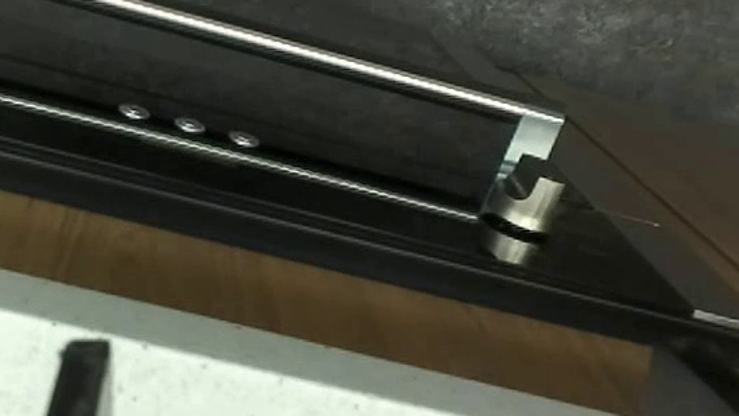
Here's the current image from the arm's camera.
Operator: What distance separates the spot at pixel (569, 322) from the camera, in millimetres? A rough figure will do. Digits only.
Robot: 515
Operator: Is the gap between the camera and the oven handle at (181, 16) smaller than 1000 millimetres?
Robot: yes
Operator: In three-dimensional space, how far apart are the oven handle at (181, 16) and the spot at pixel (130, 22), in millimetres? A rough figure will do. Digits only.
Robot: 31
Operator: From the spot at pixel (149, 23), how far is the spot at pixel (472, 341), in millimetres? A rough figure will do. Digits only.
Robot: 274
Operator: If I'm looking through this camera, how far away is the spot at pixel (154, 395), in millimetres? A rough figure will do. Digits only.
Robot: 327
